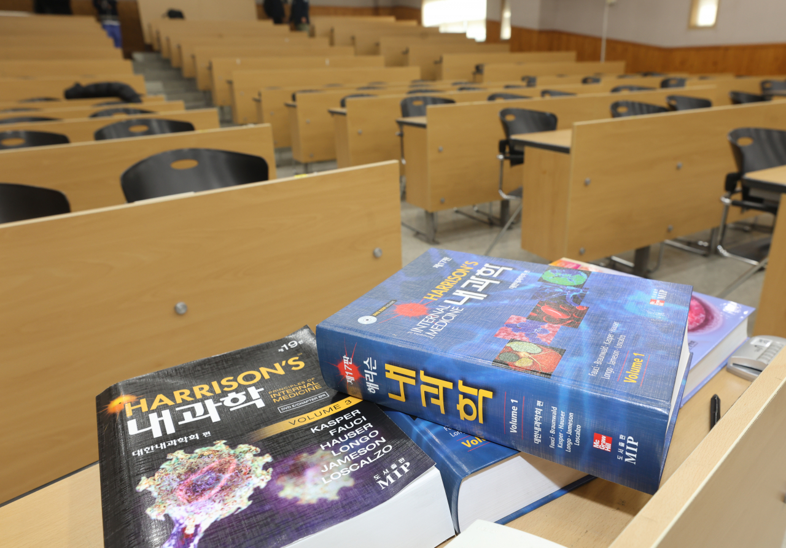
<question>How far is the book spine located at (503, 405) from where the picture was taken? Tell me briefly.</question>
<answer>It's about 487 mm away.</answer>
<question>Nearer to camera: the spot at (146, 412), or the spot at (265, 359)? Tell me briefly.</question>
<answer>The spot at (146, 412) is closer.</answer>
<question>Find the real distance, not the image one, between the book spine located at (503, 405) and the thick textbook located at (521, 359). Tell me briefly.</question>
<answer>About 39 mm apart.</answer>
<question>Measure the straight-line distance from the spot at (193, 456) to the spot at (146, 412). Tell me briefly.</question>
<answer>The distance is about 77 mm.</answer>
<question>What's the distance from my viewpoint to the thick textbook located at (521, 359)? Tell me briefly.</question>
<answer>492 mm from the camera.</answer>
<question>Camera distance of the spot at (193, 456)? Tell me briefly.</question>
<answer>It's about 495 mm away.</answer>
